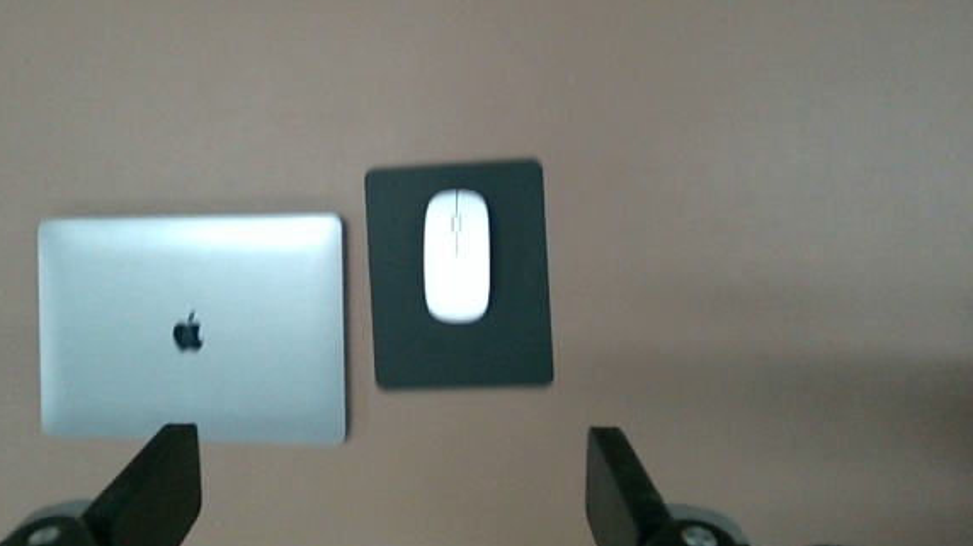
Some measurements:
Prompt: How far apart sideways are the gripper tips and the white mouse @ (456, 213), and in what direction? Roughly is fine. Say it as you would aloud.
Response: right by three centimetres

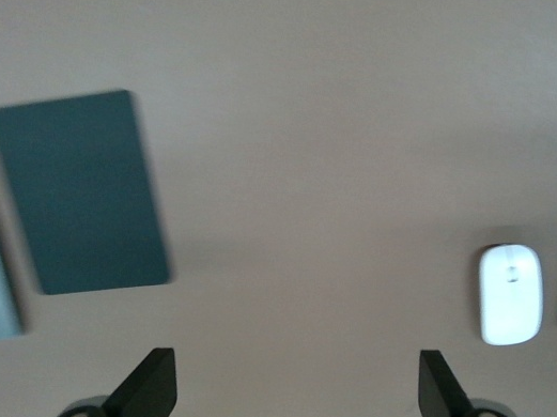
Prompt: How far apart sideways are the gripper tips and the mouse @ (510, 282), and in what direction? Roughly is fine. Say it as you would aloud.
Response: right by twenty centimetres

